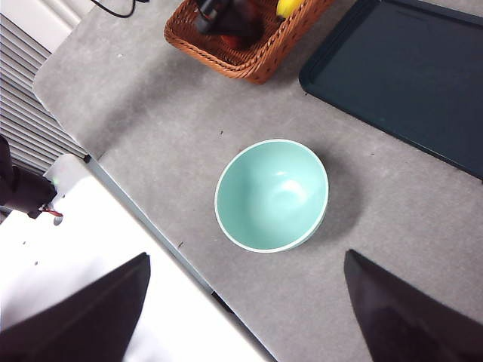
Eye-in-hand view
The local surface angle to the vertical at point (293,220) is 75 degrees.
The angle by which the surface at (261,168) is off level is 62 degrees.
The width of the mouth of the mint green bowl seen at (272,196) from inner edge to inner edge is 109 millimetres.
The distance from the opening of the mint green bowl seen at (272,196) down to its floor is 64 millimetres.
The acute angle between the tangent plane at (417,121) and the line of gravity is 89 degrees.
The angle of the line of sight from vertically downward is 32 degrees.
